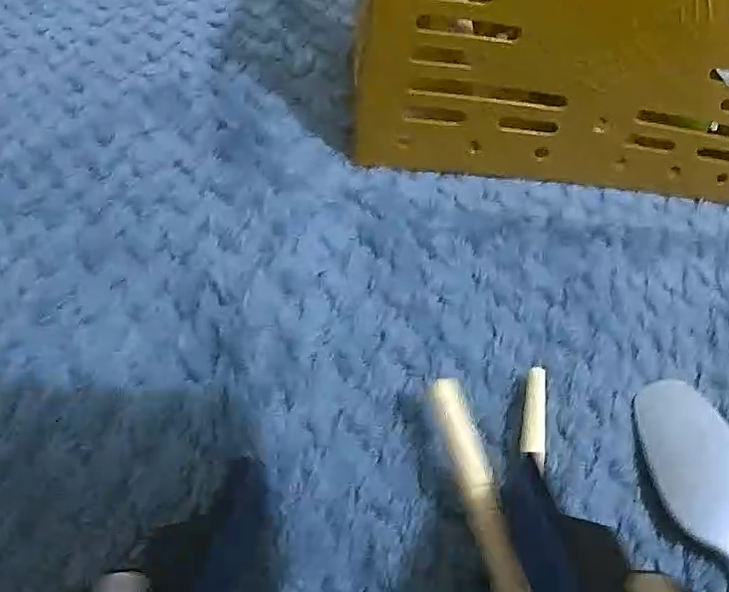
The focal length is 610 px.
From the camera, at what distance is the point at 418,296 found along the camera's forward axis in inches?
6.46

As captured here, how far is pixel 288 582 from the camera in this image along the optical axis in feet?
0.38

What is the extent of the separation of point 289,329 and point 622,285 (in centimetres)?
9.9

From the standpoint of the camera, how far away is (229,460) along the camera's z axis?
0.13 m

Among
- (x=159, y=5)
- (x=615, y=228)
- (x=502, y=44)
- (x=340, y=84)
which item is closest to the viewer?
(x=502, y=44)

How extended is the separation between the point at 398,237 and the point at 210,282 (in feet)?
0.18

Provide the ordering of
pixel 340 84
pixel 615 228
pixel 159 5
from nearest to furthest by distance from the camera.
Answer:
pixel 615 228
pixel 340 84
pixel 159 5

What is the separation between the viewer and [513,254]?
0.580 feet

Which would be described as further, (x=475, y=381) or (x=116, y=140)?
(x=116, y=140)

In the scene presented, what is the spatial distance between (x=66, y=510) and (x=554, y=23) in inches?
6.87

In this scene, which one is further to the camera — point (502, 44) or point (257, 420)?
point (502, 44)

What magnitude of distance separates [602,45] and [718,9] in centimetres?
3.9

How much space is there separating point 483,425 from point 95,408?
9.3 centimetres

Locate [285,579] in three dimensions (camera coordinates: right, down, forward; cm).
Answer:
(-1.7, 5.8, 11.7)

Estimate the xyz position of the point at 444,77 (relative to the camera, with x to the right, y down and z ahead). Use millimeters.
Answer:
(23, -63, 169)

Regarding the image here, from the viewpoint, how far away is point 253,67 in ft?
0.73

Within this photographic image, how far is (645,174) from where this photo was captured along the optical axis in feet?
0.64

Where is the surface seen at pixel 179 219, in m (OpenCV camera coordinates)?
(-0.054, -0.023, 0.174)

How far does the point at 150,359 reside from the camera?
14.6 centimetres

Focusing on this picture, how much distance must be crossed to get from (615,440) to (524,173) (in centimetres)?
9.5

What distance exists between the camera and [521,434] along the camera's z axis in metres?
0.14

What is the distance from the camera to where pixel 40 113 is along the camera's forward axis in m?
0.20

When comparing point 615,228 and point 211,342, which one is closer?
point 211,342
